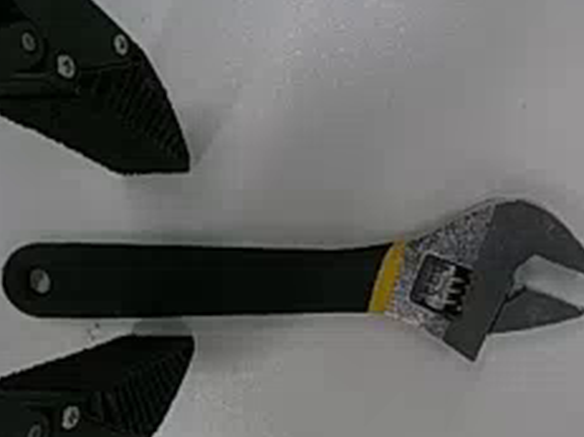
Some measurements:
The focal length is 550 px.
Measure how far pixel (334, 435) and pixel (443, 428) are from each other. Measure in metres.
Answer: As the crow flies, pixel (334, 435) to pixel (443, 428) is 0.036 meters.
how far away is pixel (334, 435) from the camera in this shot
Measure in metres.
Answer: The camera's distance to pixel (334, 435) comes out to 0.178 meters.
For pixel (188, 109) and pixel (69, 122), whose distance to the camera is larger?
Answer: In terms of distance to the camera, between pixel (188, 109) and pixel (69, 122) the larger belongs to pixel (188, 109).
What's the distance to pixel (443, 428) from the camera position in metres?
Answer: The scene depth at pixel (443, 428) is 0.168 meters.
Please compute the straight-line distance between pixel (69, 122) and pixel (206, 410). Measure in metres.
Answer: Pixel (69, 122) and pixel (206, 410) are 0.101 meters apart.
What depth does the camera see pixel (372, 392) at in metres?
Answer: The distance from the camera to pixel (372, 392) is 0.174 meters.
